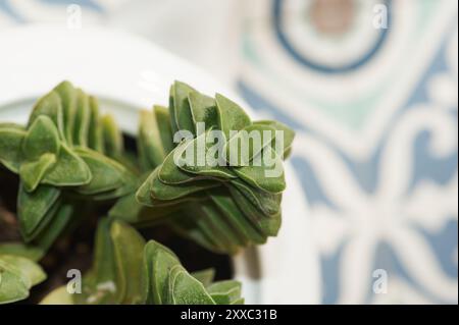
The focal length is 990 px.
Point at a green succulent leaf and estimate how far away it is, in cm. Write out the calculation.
Location: (128, 262)
Edge pixels: (123, 223), (132, 303)
Size in the image = √((132 - 123)² + (303 - 223)²) = 81 px
Actual size ≈ 1.8 cm
Depth = focal length · actual size / size in the image = 990 · 1.8 / 81 = 22.0 cm
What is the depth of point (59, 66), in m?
0.229
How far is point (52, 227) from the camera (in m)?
0.229
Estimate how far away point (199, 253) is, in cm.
25.0
